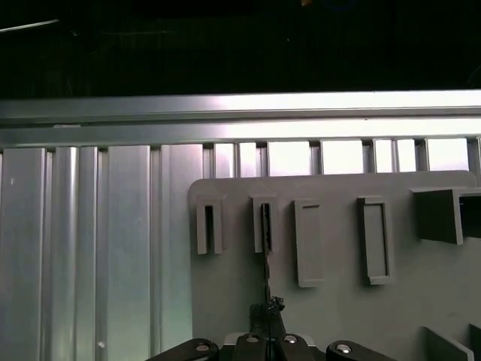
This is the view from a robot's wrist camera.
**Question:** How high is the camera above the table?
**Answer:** 218 mm

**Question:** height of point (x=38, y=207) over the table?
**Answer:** 0 mm

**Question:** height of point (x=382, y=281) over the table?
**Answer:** 19 mm

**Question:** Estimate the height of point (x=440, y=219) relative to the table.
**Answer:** 33 mm

